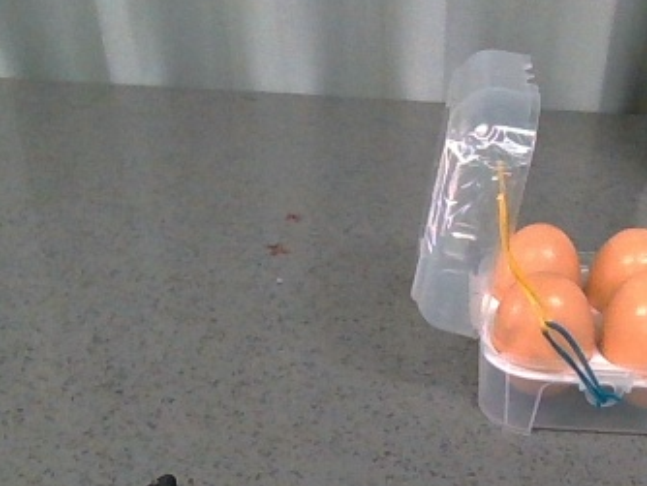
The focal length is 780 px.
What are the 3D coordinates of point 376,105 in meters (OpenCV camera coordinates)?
(0.053, -0.131, 0.768)

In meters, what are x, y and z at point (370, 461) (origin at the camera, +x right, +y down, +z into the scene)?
(0.018, 0.086, 0.298)

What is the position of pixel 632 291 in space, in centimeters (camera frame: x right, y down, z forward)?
(12.6, 1.9, 30.3)

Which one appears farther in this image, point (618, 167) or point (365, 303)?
point (618, 167)

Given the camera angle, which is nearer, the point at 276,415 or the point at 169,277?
the point at 276,415

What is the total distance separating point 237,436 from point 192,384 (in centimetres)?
4.4

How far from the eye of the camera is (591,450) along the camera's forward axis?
11.74 inches

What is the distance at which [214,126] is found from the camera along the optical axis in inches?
27.56

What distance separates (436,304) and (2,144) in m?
0.460

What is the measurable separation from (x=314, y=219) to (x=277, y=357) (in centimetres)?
16.1

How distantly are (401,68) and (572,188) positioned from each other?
25.6cm

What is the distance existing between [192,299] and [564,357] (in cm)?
20.9

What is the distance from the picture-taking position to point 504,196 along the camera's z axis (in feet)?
0.933

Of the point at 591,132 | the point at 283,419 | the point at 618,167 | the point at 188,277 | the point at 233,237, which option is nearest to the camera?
the point at 283,419

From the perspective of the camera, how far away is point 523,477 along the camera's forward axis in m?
0.286

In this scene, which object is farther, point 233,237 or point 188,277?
point 233,237

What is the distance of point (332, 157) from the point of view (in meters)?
0.627

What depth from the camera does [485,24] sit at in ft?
2.396

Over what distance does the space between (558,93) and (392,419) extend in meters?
0.515

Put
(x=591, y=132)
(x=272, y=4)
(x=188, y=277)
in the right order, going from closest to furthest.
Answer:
(x=188, y=277) → (x=591, y=132) → (x=272, y=4)

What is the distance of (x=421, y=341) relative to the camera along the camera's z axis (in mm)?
376

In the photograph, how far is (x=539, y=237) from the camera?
0.341m

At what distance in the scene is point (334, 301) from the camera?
41.5 centimetres
